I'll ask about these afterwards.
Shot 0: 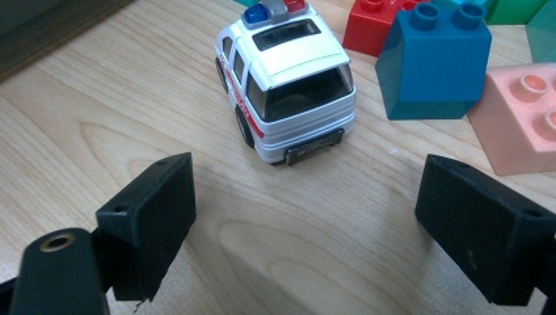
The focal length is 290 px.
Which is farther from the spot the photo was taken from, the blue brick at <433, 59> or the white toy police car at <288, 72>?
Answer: blue brick
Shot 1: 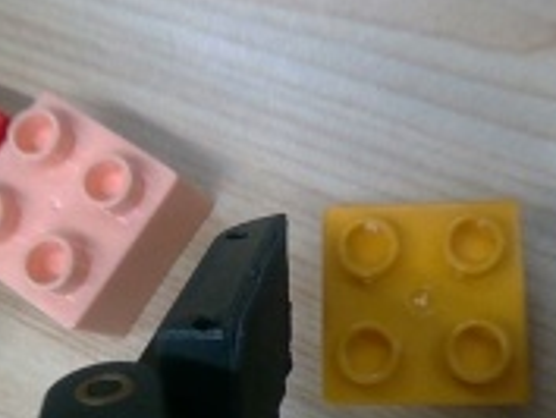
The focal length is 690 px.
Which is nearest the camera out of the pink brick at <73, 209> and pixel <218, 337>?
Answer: pixel <218, 337>
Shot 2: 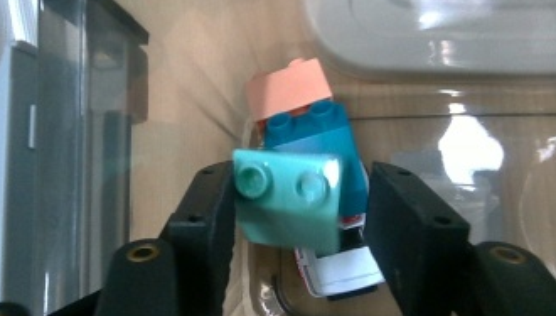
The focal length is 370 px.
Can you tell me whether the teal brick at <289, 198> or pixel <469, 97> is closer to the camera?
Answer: teal brick at <289, 198>
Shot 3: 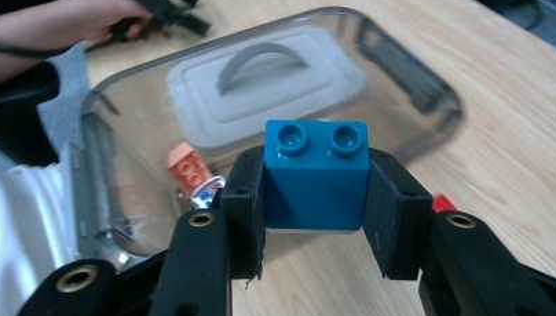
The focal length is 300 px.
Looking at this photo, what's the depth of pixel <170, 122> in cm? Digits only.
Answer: 36.2
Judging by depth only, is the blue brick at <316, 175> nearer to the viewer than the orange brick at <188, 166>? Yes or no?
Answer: yes
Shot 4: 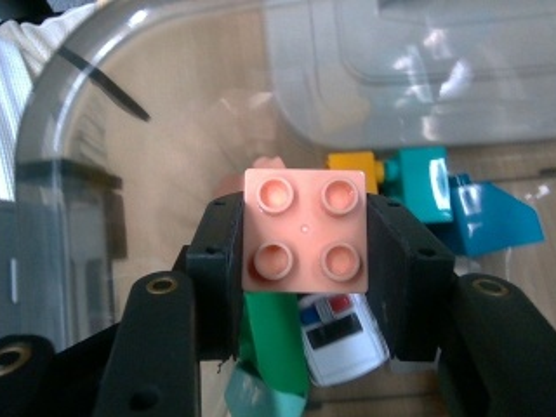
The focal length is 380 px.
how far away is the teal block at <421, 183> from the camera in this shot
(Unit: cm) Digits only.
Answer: 15.9
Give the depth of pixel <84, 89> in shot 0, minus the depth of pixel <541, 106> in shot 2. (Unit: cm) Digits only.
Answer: -5.4
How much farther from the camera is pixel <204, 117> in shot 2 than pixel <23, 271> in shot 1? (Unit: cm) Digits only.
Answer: 2.4
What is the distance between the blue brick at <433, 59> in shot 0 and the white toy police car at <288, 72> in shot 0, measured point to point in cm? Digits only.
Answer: 5.9
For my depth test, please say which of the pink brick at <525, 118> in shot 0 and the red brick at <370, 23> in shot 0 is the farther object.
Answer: red brick
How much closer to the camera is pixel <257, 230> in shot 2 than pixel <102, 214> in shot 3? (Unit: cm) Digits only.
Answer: 6.0
